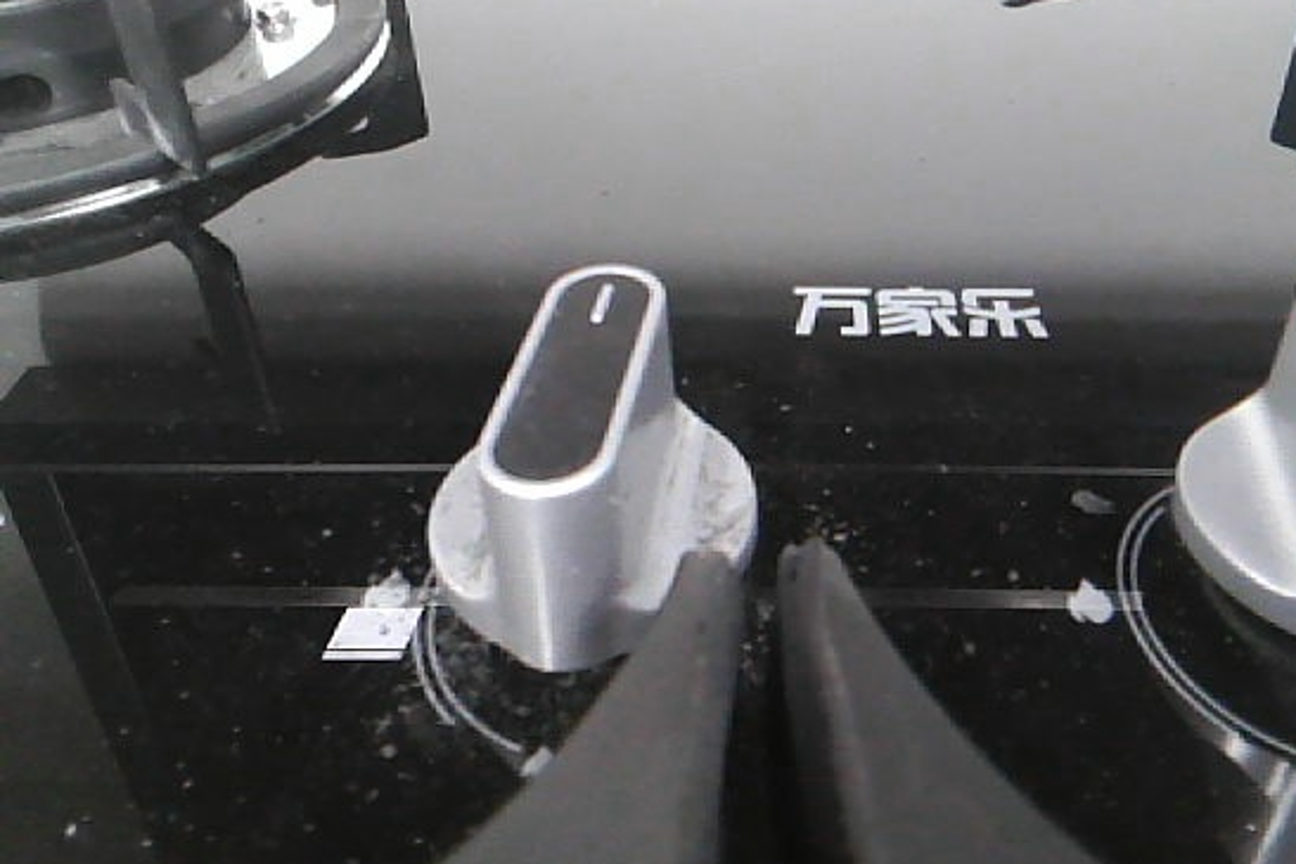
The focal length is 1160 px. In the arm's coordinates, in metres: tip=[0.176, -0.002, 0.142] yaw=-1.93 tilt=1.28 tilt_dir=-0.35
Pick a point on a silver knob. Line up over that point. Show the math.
Silver knob: at (588, 458)
Going straight down, the gripper lands at: (760, 816)
Offset right in the picture ≈ -0.018 m
Offset up in the picture ≈ 0.019 m
Picture right, in the arm's axes = (cos(yaw), sin(yaw)) = (cos(-1.93), sin(-1.93)) = (-0.352, -0.936)
Picture up, in the arm's axes = (-sin(yaw), cos(yaw)) = (0.936, -0.352)
Move = offset right × picture right + offset up × picture up = -0.018 × (-0.352, -0.936) + 0.019 × (0.936, -0.352) = (0.024, 0.010) m
Target = tip + move = (0.176, -0.002) + (0.024, 0.010) = (0.200, 0.008) m
Length of the move = √(0.024² + 0.010²) = 0.026 m
Lined up before moving (within 0.02 m)? 0.026 ≥ 0.02, so no
